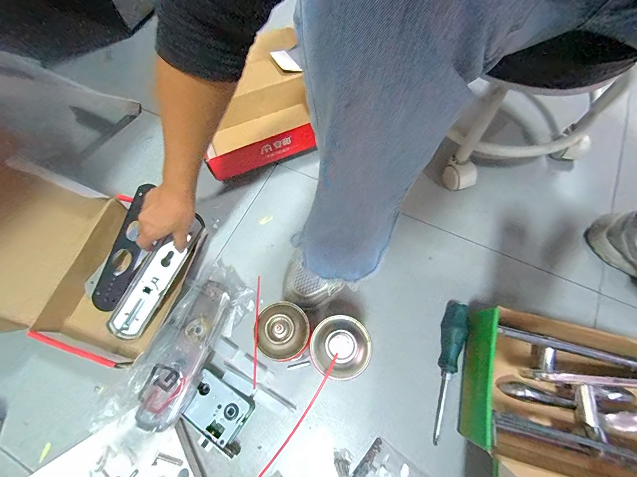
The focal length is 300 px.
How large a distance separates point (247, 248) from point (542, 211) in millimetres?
541

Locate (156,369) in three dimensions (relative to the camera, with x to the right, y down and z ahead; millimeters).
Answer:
(-209, 169, 389)

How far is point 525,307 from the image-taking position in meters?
0.471

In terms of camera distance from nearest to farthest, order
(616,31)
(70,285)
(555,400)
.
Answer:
(616,31)
(555,400)
(70,285)

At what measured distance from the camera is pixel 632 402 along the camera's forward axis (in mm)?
408

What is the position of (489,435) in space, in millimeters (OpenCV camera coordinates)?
(195, 225, 344)

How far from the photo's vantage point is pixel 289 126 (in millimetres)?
661

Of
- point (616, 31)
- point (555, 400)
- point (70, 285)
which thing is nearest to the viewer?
point (616, 31)

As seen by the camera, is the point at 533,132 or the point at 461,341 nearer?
the point at 461,341

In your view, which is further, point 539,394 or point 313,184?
point 313,184

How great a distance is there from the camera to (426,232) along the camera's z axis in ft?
1.742

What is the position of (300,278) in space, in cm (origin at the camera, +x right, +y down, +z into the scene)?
(-2.7, 6.1, 45.9)

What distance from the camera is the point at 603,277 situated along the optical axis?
49.9 cm

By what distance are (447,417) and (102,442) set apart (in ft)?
1.583

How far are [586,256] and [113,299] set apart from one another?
2.616ft

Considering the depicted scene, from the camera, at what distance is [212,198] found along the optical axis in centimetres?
57.0

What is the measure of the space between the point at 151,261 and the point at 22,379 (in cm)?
25.7

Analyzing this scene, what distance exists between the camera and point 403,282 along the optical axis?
1.653ft

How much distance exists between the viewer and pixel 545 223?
54.7 centimetres

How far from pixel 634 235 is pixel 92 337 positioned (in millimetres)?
836

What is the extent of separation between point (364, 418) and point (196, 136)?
43.0cm

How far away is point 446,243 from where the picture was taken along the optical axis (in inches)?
20.62

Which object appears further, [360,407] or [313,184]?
[313,184]
